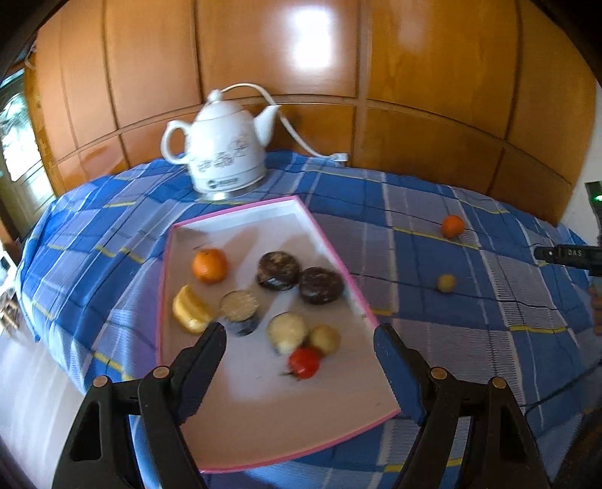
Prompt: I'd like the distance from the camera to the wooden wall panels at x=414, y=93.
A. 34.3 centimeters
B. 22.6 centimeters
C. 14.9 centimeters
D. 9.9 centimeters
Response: A

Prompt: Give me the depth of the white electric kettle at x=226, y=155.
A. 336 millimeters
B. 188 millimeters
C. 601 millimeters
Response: A

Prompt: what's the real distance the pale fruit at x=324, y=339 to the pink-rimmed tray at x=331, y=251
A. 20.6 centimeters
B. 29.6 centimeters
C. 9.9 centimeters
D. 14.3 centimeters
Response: C

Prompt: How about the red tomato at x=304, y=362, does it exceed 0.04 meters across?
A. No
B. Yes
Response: A

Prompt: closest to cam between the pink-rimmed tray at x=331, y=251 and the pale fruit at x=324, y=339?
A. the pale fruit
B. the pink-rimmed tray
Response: A

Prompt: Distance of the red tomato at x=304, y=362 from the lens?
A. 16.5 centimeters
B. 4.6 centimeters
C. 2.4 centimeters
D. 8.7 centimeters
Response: A

